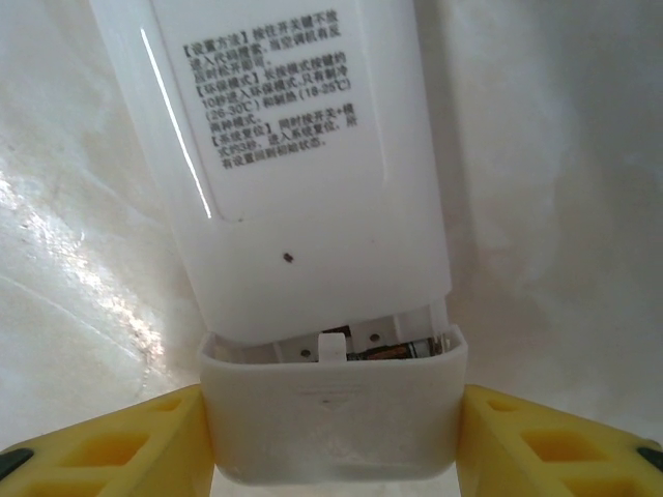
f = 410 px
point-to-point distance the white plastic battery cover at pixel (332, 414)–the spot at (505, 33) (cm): 8.8
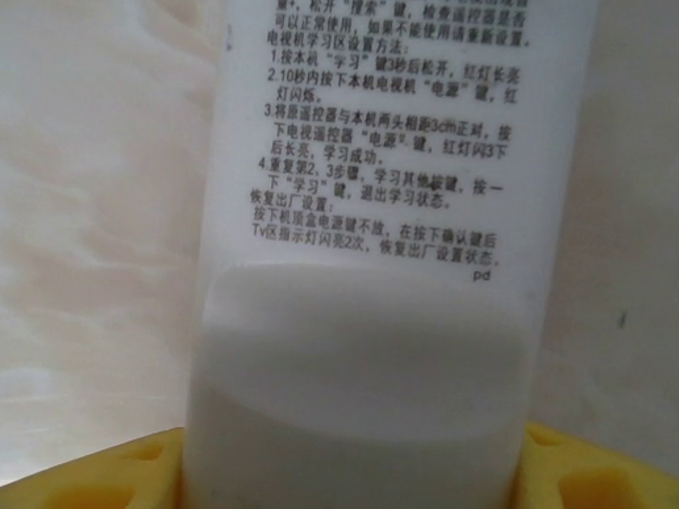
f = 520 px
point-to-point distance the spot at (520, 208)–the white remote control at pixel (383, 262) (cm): 1.8
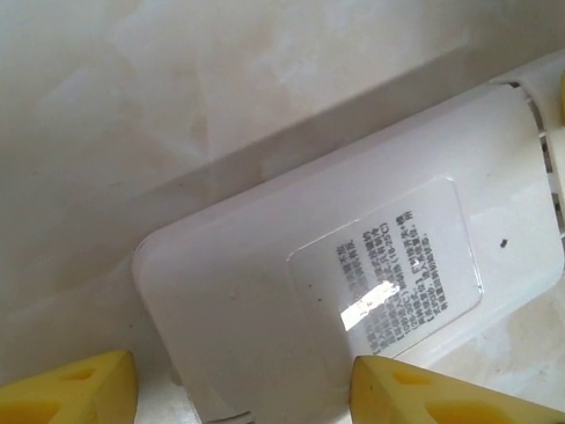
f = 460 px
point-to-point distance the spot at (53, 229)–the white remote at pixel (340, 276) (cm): 5.6
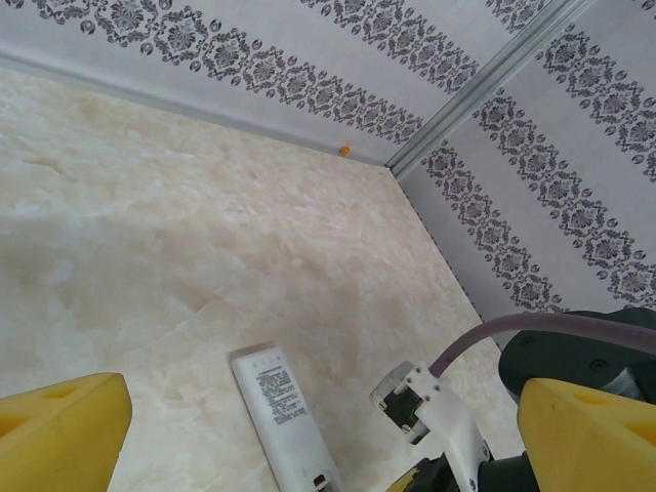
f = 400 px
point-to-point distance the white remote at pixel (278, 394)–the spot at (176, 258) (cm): 14.9
